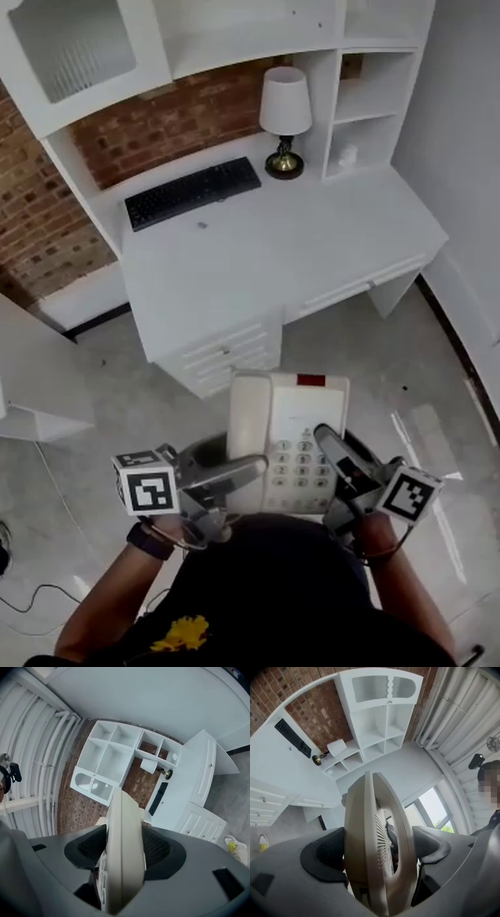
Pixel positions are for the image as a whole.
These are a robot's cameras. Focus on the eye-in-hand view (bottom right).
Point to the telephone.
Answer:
(376, 847)

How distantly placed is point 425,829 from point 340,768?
1.178 metres

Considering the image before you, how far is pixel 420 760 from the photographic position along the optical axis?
4.414 ft

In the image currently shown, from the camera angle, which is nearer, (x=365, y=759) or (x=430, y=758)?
(x=365, y=759)

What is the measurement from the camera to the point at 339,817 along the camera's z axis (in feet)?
3.983

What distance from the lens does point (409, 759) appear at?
135.6 centimetres

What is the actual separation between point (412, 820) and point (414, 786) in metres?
0.741

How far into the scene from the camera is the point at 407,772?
1303 millimetres

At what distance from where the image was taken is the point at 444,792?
53.16 inches

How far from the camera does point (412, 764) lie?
4.362 ft

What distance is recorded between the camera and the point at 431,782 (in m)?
1.240

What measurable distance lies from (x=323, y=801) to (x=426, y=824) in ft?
6.192

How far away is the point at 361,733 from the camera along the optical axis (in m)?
0.784

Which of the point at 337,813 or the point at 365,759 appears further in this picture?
the point at 337,813

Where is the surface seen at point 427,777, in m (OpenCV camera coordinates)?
(1.038, -0.298, 1.268)

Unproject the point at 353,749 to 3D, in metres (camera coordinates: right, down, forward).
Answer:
(-0.243, -0.483, 0.759)

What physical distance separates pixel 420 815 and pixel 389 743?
156.8 centimetres

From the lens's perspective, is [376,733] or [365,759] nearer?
[376,733]
